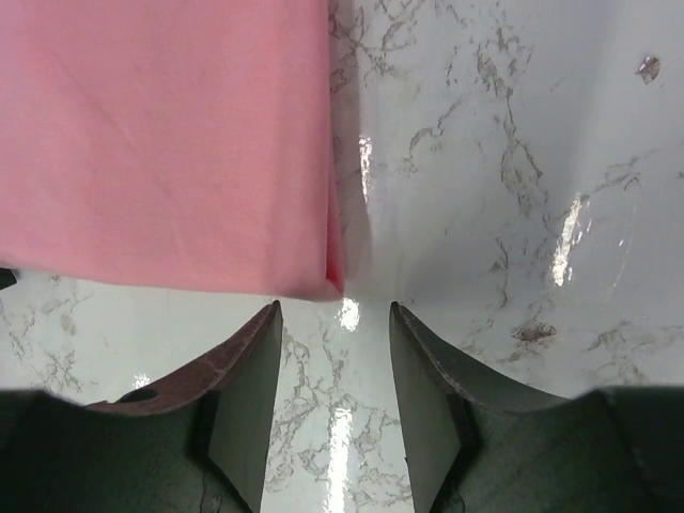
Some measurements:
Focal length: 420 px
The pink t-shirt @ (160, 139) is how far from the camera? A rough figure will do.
16 centimeters
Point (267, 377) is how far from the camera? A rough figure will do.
12 centimeters
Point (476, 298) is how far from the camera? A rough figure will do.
14 centimeters
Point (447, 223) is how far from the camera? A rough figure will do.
14 centimeters
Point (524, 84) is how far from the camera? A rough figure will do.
12 centimeters
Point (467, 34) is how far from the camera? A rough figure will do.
12 centimeters
